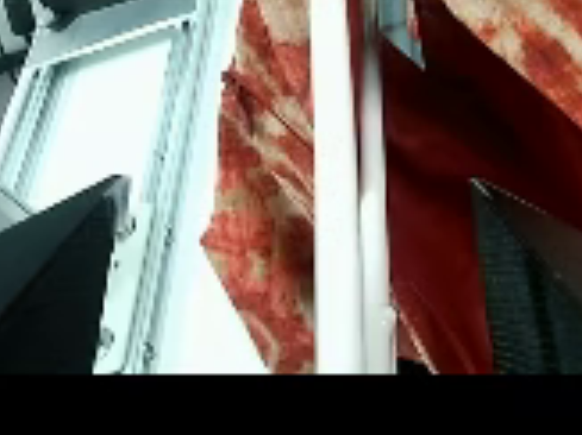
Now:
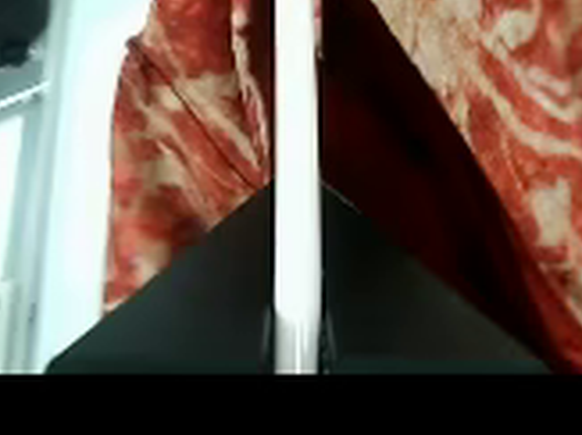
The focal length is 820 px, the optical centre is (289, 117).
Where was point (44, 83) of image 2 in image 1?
[195, 12]
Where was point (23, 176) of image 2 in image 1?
[168, 102]
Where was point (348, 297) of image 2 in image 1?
on the gripper
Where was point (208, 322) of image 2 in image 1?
on the gripper
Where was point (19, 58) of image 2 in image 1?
out of view
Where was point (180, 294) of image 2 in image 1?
on the gripper
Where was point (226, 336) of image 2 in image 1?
on the gripper
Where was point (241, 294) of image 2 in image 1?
on the gripper
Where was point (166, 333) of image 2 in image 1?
on the gripper
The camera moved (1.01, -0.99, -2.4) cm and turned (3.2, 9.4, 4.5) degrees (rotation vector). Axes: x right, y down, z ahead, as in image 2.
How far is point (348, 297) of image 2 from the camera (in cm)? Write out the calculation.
Same point in image 1: it moves with the camera, so can't triangulate
Estimated depth ≈ 11.3 cm
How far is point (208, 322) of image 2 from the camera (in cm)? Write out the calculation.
Same point in image 1: it moves with the camera, so can't triangulate
Estimated depth ≈ 10.5 cm
